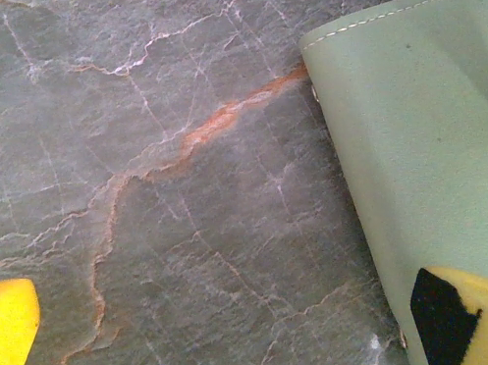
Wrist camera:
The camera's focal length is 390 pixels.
how far left-right is the wallet near 423,76 relative to the hand
I need it in inches. -> Centering the tool tip on the wallet near 423,76 calls for a sideways translation of 2.1 in to the right.
Checking: how far is the wallet near 423,76 from my camera right now? I need it in inches. -> The estimated depth of the wallet near 423,76 from the camera is 4.1 in.
Up or down, and how much, to bring the fingers in line with the wallet near 423,76 in the wrist camera picture? I need it in inches. -> In the gripper frame, the vertical correction needed to align with the wallet near 423,76 is 1.7 in up.
